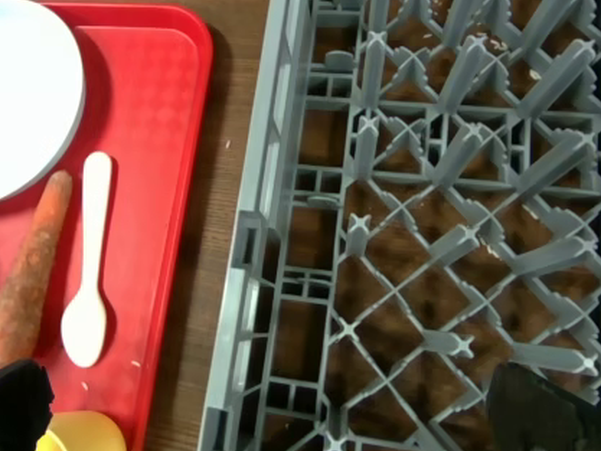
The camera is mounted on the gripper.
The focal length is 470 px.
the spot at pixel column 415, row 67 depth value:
31.9 cm
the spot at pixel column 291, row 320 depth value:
31.2 cm
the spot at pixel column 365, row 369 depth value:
30.2 cm
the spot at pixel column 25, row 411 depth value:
8.4 cm
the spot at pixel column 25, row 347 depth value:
30.4 cm
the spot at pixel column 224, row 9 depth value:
37.4 cm
